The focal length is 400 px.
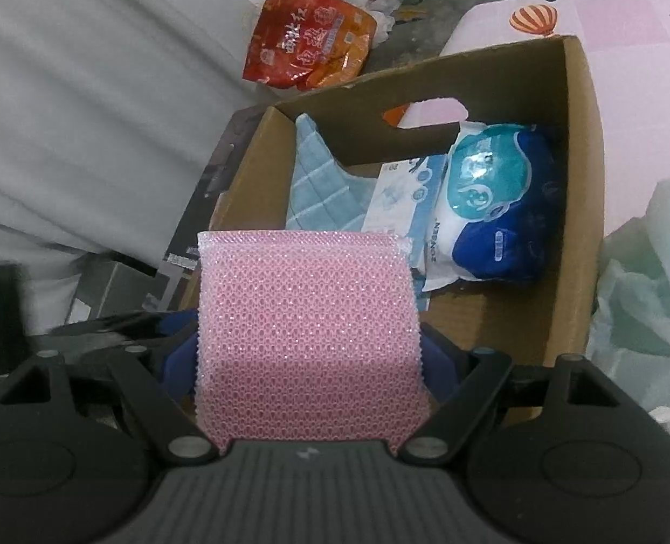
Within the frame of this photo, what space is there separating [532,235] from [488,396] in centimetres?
20.4

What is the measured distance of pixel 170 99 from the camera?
48.20 inches

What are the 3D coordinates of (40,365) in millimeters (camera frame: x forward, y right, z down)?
(72, -66, 23)

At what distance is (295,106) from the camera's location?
1.169 feet

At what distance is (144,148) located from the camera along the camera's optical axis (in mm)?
1178

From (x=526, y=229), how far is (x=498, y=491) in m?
0.230

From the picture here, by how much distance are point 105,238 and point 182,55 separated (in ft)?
2.415

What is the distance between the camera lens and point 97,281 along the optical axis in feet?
3.435

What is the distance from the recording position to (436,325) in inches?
11.71

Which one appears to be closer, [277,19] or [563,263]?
[563,263]

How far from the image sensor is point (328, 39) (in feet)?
4.052

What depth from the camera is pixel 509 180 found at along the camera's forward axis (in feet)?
0.847

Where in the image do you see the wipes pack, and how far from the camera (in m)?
(496,197), 0.261 m

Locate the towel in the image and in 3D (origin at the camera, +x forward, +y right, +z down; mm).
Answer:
(324, 187), at (357, -9, -76)

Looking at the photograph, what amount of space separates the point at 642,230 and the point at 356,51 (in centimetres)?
133.3

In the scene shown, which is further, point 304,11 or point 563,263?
point 304,11

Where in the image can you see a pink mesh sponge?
(308,337)

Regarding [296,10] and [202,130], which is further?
[202,130]

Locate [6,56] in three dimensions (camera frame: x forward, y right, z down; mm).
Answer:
(761, -972, -620)

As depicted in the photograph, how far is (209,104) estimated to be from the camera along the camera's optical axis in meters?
1.353
